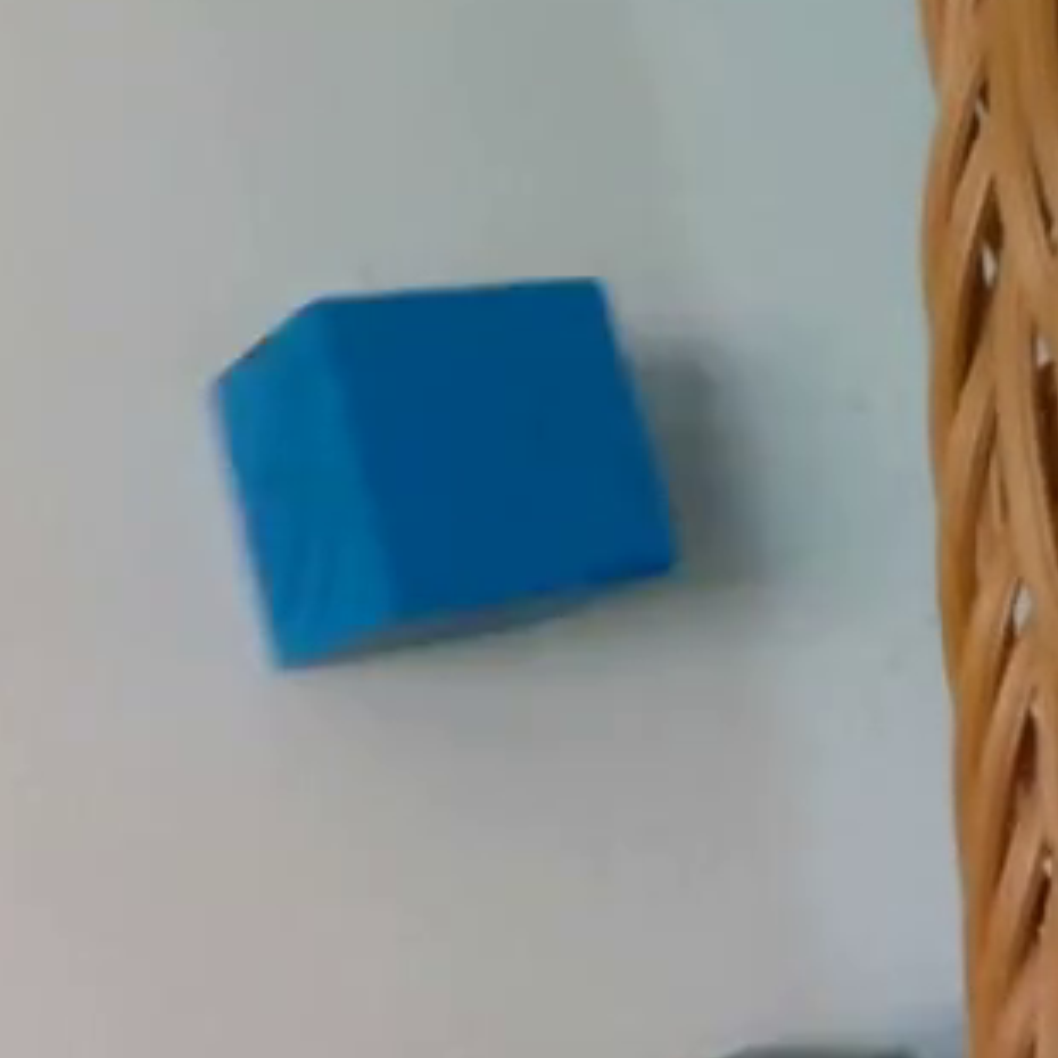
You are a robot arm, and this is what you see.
width of the blue cube = 6.9 centimetres
